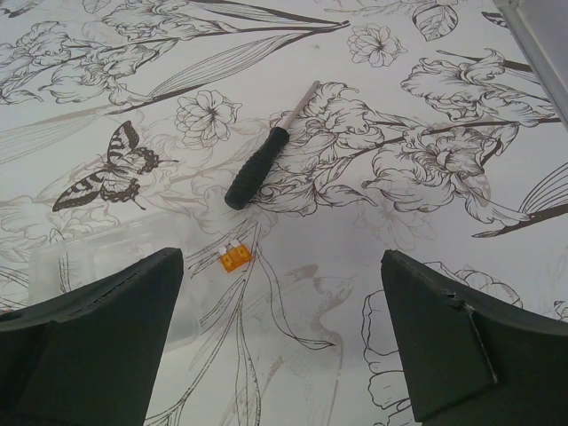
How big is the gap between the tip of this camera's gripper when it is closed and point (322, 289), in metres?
0.079

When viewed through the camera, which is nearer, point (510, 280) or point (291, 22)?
point (510, 280)

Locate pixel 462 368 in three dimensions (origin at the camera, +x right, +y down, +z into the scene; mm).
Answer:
(42, 37, 83)

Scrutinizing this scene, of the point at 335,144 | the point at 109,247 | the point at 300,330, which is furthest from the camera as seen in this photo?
the point at 335,144

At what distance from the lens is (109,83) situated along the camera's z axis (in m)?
0.307

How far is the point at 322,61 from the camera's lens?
0.320 meters

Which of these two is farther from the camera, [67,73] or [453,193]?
[67,73]

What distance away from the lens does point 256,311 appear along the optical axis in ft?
0.691

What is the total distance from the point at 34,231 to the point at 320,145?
213mm

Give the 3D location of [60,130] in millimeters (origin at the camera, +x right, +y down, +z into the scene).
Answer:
(-184, -69, 281)

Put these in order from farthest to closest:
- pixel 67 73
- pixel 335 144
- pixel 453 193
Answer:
pixel 67 73 > pixel 335 144 > pixel 453 193

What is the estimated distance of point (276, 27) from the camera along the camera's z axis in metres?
0.346

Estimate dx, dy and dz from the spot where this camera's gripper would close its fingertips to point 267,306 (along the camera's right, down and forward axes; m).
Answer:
(-0.006, 0.038, 0.063)

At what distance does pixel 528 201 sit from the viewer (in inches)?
9.78

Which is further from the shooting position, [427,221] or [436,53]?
[436,53]

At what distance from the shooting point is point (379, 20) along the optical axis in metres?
0.351

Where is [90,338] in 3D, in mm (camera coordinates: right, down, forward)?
(-45, 29, 80)

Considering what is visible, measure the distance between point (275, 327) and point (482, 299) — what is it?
136mm

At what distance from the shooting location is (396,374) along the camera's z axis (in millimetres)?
194

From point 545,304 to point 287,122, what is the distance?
0.712ft

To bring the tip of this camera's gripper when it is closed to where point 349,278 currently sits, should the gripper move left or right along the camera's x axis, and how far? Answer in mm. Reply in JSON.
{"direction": "right", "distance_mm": 45}

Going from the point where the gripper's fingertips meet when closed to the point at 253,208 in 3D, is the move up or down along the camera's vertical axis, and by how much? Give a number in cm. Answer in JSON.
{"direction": "up", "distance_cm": 2.3}

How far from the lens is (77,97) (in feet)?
0.982

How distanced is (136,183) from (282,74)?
6.26 inches

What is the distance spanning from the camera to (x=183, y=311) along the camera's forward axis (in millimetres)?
210

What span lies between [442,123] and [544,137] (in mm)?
81

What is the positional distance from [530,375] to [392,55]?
1.063 ft
